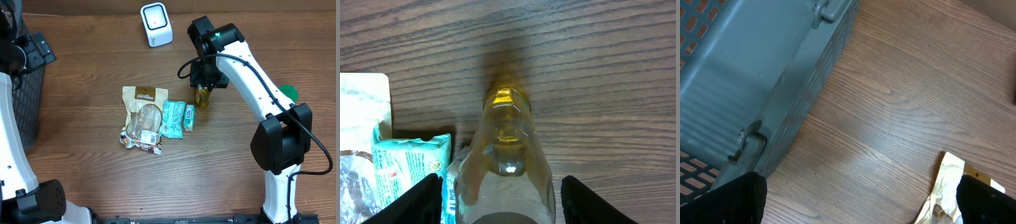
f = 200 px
Input: If we only count the gripper's forward direction, how far is the grey perforated plastic basket at pixel 734,68 from the fingertips (metres)? A rough figure will do.
Output: About 0.32 m along the axis.
Input: Looking down from my wrist, is the grey perforated plastic basket at pixel 734,68 off to my left? Return a boolean.
Output: True
